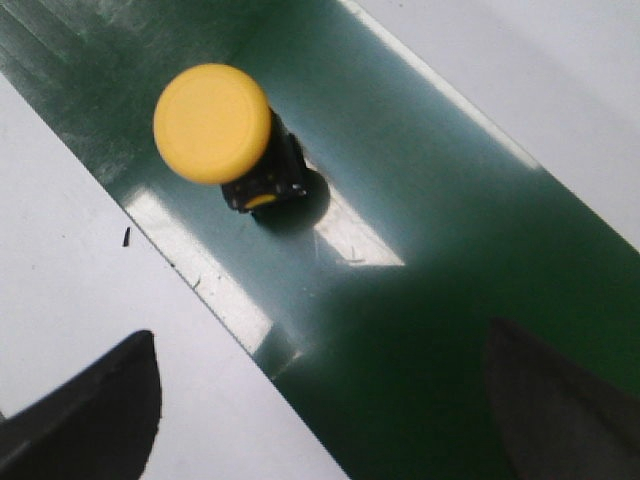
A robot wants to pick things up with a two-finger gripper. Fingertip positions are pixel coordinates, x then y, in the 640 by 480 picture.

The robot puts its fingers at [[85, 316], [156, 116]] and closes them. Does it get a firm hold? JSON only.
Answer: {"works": false, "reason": "slips"}

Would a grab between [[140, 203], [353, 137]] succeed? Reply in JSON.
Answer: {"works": true}

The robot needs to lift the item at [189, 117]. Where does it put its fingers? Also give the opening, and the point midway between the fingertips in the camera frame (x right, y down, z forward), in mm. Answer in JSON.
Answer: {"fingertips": [[181, 211], [297, 87]], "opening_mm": 59, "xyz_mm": [-27, -27, 171]}

